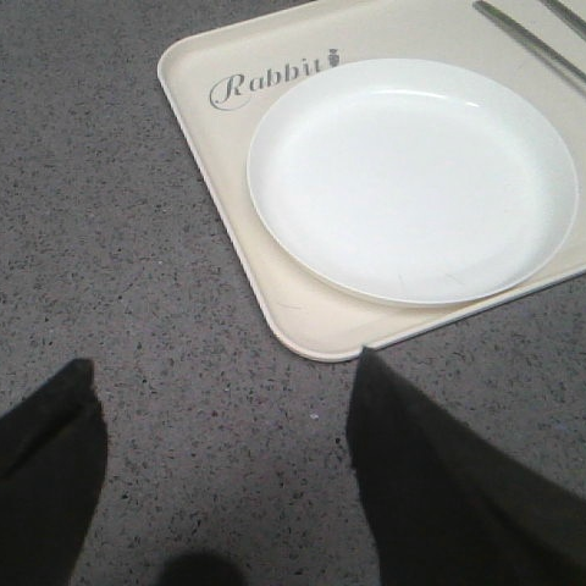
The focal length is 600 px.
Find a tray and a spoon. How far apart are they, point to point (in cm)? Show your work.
Tray: at (224, 76), depth ~ 42.4 cm
Spoon: at (517, 33), depth ~ 42.8 cm
Gap in the image plane ~ 21.0 cm
Depth gap = 42.8 - 42.4 = 0.4 cm
Straight-line distance = sqrt(gap in the image plane**2 + depth gap**2) = sqrt(21.0**2 + 0.4**2) = 21.0 cm
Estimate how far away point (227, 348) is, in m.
0.31
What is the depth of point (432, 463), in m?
0.08
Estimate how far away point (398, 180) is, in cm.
36.3
